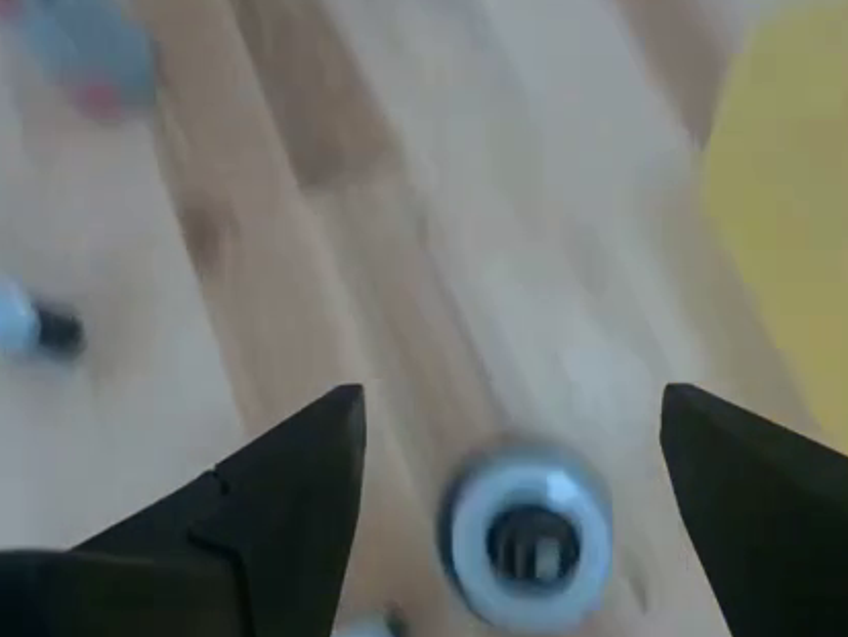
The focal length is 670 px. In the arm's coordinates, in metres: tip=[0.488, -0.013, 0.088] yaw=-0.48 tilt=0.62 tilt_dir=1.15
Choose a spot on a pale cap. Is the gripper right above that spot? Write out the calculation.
Pale cap: at (529, 529)
Spot straight below the gripper: (498, 437)
Offset right in the picture: about 0.002 m
Offset up in the picture: about -0.019 m
Picture right, in the arm's axes = (cos(yaw), sin(yaw)) = (cos(-0.48), sin(-0.48)) = (0.887, -0.462)
Picture up, in the arm's axes = (-sin(yaw), cos(yaw)) = (0.462, 0.887)
Move = offset right * picture right + offset up * picture up = 0.002 * (0.887, -0.462) + (-0.019) * (0.462, 0.887) = (-0.007, -0.018) m
Target = tip + move = (0.488, -0.013) + (-0.007, -0.018) = (0.481, -0.031) m
Length of the move = sqrt((-0.007)^2 + (-0.018)^2) = 0.019 m
Lined up (within 0.02 m)? 0.019 < 0.02, so yes
